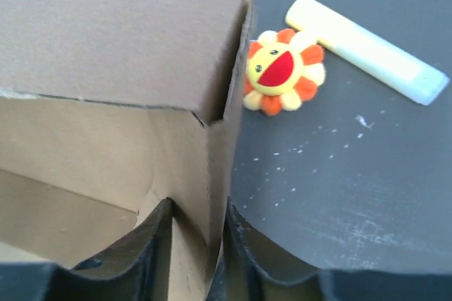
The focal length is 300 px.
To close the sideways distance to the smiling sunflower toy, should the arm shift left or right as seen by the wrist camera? right
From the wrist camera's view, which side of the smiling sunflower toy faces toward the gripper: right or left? left
